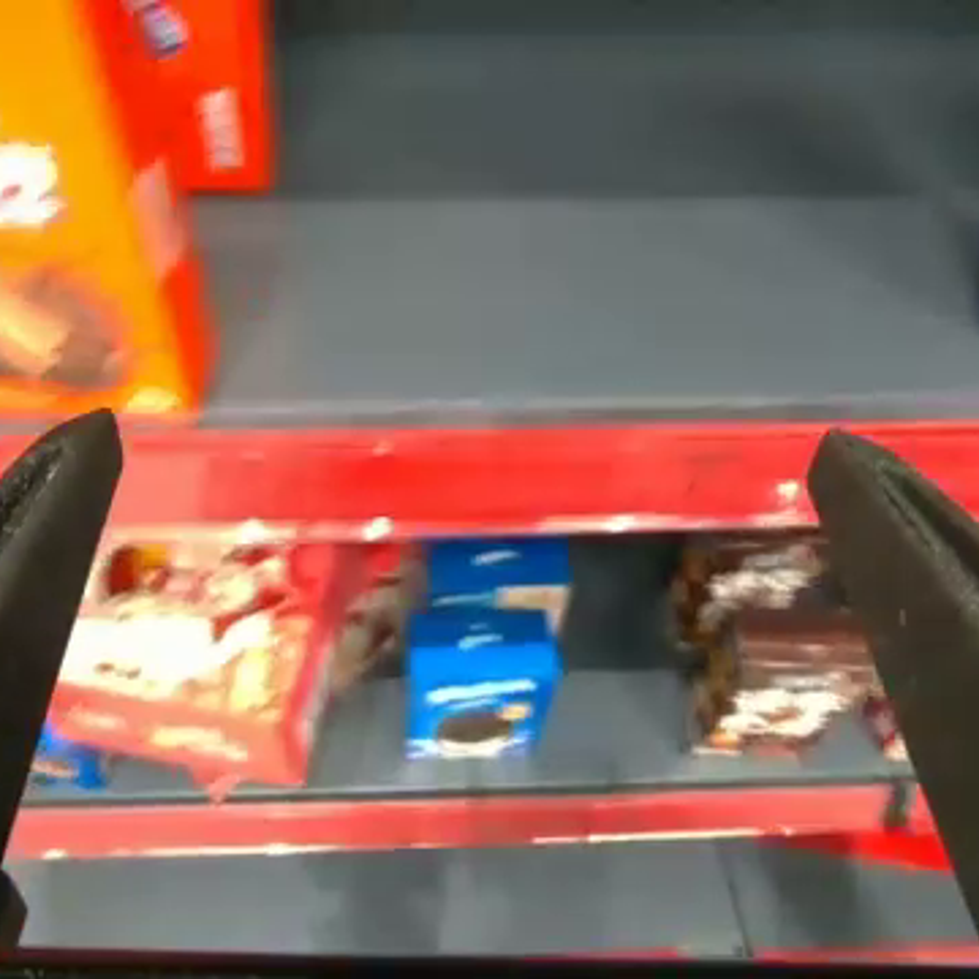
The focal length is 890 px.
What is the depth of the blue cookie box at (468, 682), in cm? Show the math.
Real size ≈ 9.5 cm
Edges: (409, 682), (556, 682)
Apparent size = 556 − 409 = 147 px
Distance = focal length × real size ÷ apparent size = 890 × 9.5 ÷ 147 = 57.5 cm
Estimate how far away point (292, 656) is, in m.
0.463
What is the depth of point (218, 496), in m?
0.317
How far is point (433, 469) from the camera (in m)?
0.317
